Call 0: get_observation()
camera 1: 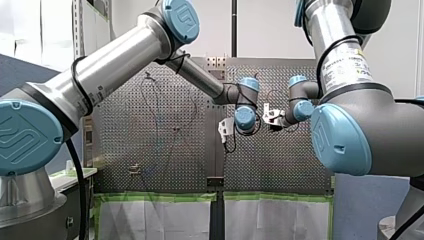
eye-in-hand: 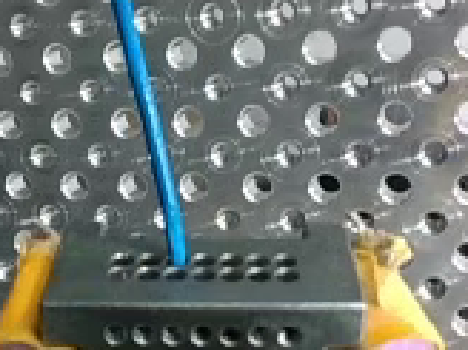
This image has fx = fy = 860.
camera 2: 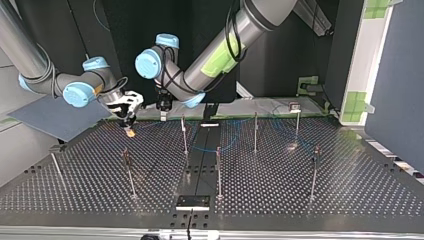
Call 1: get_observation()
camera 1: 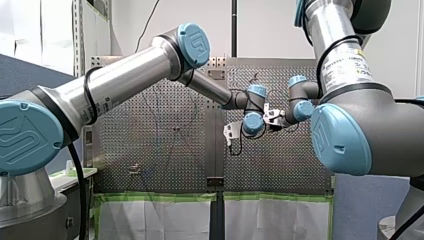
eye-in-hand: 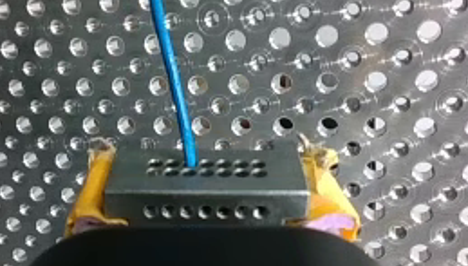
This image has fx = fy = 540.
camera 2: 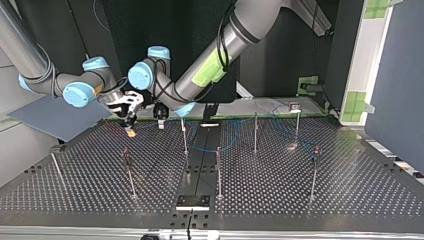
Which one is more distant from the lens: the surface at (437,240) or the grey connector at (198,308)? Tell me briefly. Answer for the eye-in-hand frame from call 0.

The surface at (437,240) is deeper.

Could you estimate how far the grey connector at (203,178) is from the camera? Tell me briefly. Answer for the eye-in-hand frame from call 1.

About 11.6 centimeters from the camera.

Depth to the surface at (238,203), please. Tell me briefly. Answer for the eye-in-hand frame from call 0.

I'd estimate 25.7 centimeters.

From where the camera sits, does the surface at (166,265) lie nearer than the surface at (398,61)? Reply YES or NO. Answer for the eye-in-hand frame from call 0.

YES

